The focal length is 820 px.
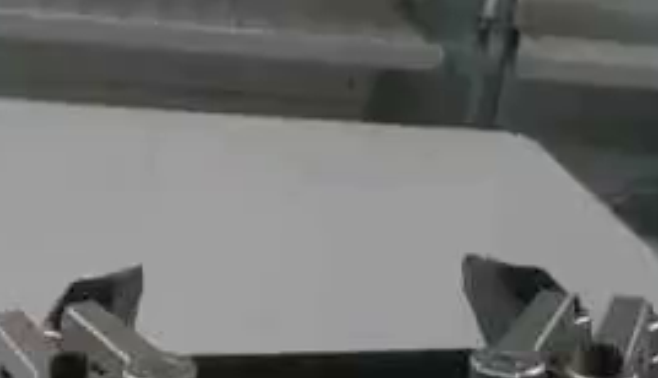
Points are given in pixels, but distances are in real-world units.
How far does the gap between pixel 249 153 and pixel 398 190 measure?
0.112 m

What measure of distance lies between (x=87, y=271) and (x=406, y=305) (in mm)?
165

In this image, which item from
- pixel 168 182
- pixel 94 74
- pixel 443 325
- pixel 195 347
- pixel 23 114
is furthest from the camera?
pixel 94 74

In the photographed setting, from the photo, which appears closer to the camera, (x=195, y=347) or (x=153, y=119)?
(x=195, y=347)

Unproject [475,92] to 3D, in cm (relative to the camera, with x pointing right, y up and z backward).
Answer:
(20.5, 13.8, -115.2)

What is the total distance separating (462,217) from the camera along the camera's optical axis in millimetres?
540

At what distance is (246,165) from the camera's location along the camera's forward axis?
57.0 cm

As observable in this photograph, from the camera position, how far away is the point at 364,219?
51.6 centimetres

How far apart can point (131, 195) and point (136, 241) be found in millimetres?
59

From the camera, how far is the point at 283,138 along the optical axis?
62.5cm

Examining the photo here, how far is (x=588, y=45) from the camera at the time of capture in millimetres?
1348

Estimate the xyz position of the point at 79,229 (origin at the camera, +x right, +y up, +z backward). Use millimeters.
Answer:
(-139, -22, -451)

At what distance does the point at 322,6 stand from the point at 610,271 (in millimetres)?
951

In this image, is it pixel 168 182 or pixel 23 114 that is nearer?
pixel 168 182

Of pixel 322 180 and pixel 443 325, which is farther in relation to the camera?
pixel 322 180

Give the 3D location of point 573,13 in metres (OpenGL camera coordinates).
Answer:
(0.469, 0.339, -1.565)

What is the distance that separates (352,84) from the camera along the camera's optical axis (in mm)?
1587

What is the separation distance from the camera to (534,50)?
1.268 metres

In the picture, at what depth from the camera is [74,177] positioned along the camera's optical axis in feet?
1.682

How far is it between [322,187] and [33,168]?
191mm

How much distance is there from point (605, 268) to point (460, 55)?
2.441 ft

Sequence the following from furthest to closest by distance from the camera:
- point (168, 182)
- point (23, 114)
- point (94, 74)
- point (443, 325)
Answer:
point (94, 74) → point (23, 114) → point (168, 182) → point (443, 325)

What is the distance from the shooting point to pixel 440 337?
40.8 cm
